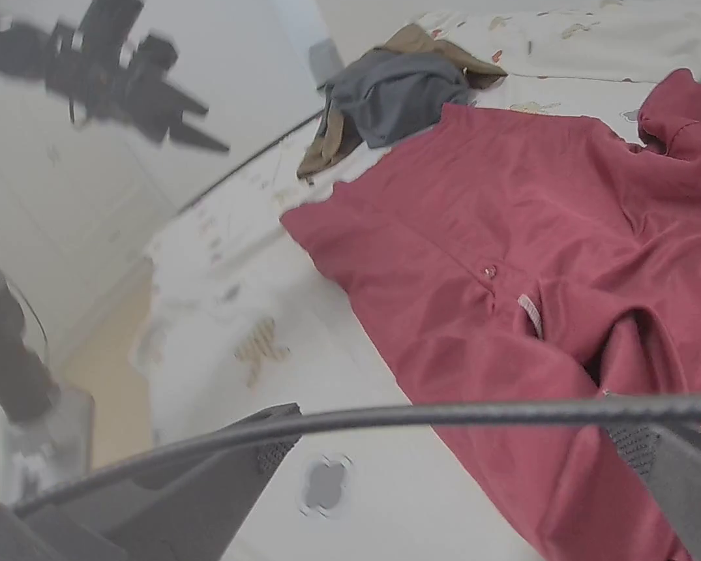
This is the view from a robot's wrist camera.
Point (392,246) is how far from the camera? Reply in plain English.
Roughly 32.0 cm from the viewpoint.

Distance of point (650,303) relative to point (514,132)? Reply in plain English.
They're about 30.0 cm apart.

Is point (514,132) set back farther from the camera than point (650,303)? Yes or no?
yes

